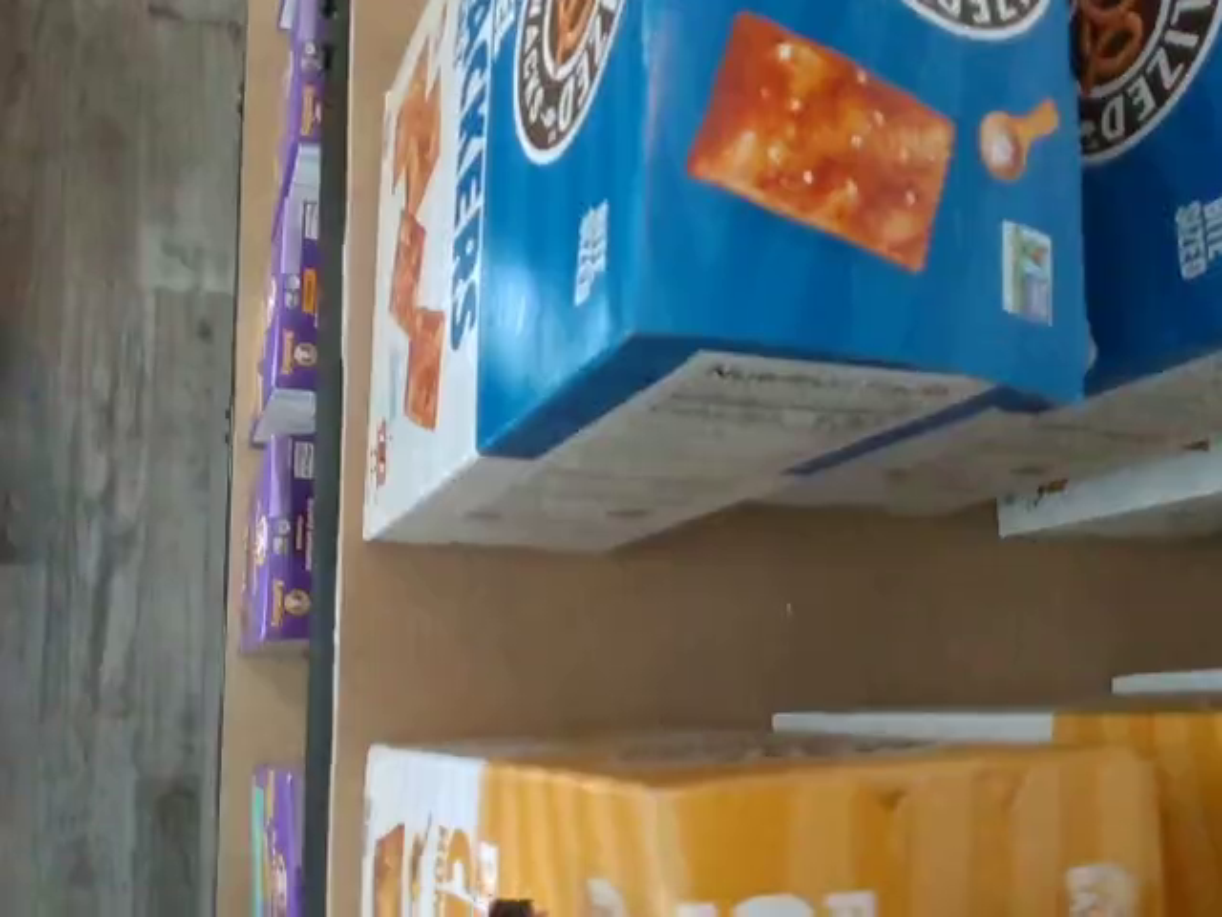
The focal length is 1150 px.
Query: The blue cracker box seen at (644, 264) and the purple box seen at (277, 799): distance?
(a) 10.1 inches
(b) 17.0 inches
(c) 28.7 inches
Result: c
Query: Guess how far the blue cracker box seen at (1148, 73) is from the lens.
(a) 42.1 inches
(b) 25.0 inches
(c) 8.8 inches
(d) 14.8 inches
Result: c
